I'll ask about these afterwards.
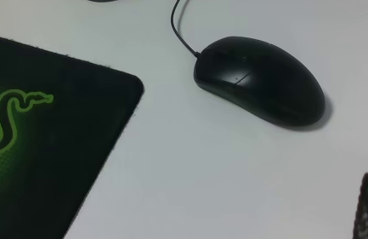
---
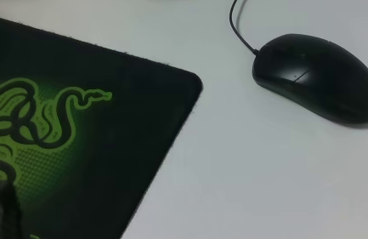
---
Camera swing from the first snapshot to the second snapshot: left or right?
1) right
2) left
2
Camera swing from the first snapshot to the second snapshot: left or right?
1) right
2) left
2
